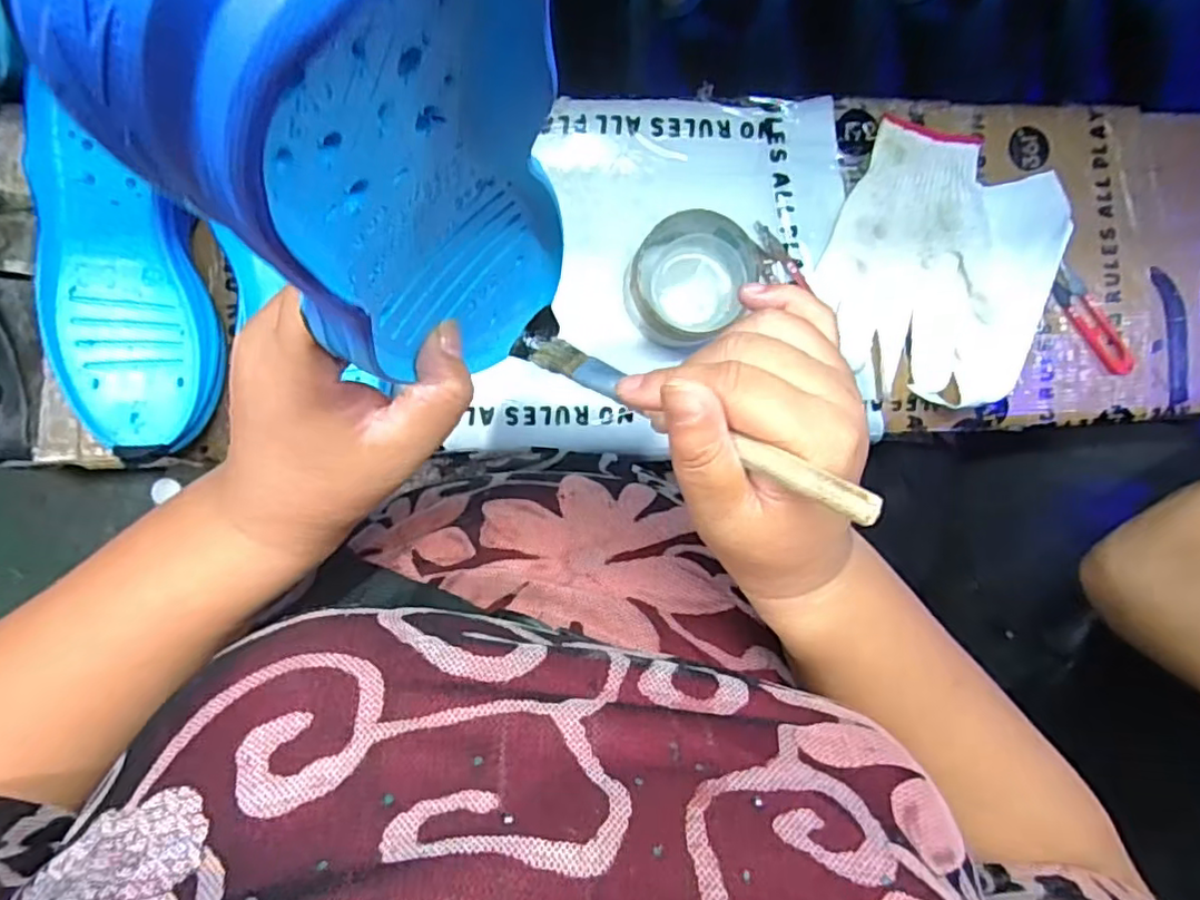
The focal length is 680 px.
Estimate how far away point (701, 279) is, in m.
0.441
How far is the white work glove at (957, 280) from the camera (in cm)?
50.0
